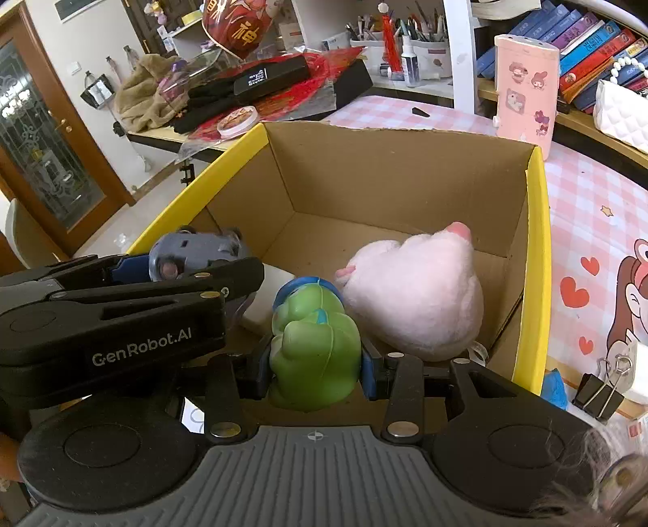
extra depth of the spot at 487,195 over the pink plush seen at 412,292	32 millimeters
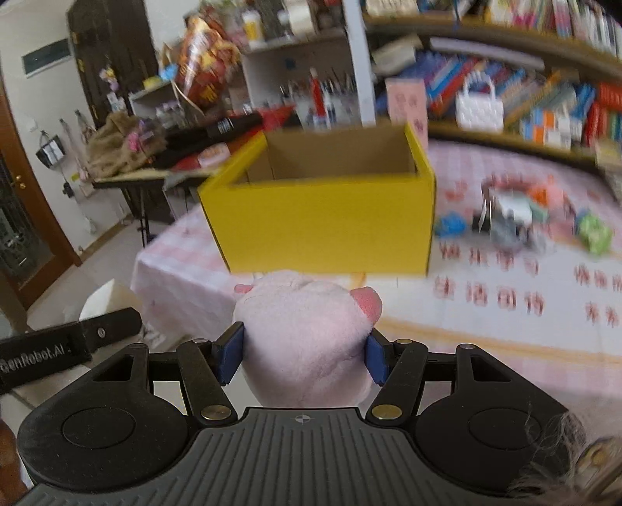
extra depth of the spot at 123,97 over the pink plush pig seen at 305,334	1362 millimeters
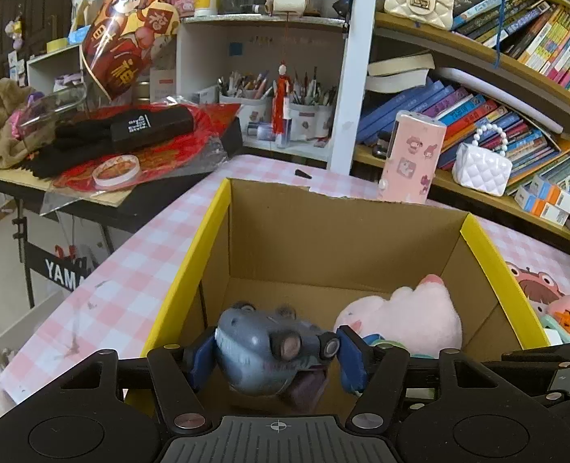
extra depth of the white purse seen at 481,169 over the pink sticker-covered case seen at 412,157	77 millimeters
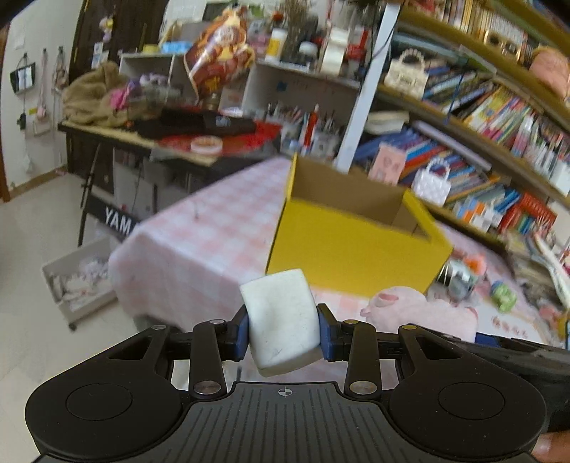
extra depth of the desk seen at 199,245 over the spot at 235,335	270 millimeters
